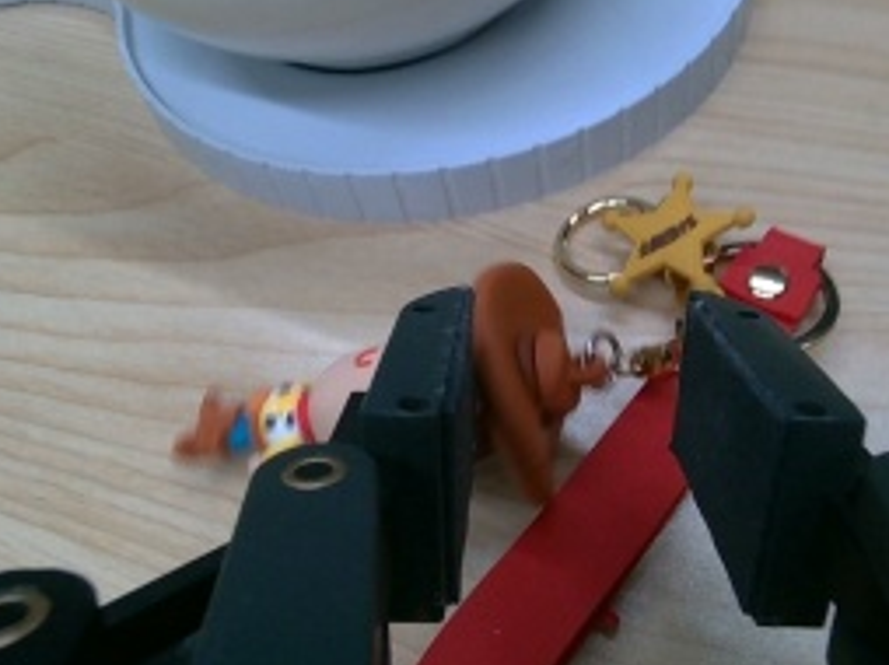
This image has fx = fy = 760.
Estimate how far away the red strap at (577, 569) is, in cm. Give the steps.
Real span ≈ 1.6 cm
Edge pixels: (527, 530), (609, 595)
Apparent span = √((609 - 527)² + (595 - 530)²) = 105 px
Distance from the camera = focal length × real span / apparent span = 760 × 1.6 / 105 = 11.6 cm
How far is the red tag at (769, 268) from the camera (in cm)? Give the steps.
Real span ≈ 1.6 cm
Edge pixels: (744, 253), (816, 295)
Apparent span = √((816 - 744)² + (295 - 253)²) = 83 px
Distance from the camera = focal length × real span / apparent span = 760 × 1.6 / 83 = 14.7 cm
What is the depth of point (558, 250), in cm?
16.0
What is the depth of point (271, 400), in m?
0.145
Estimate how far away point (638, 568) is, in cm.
12.6
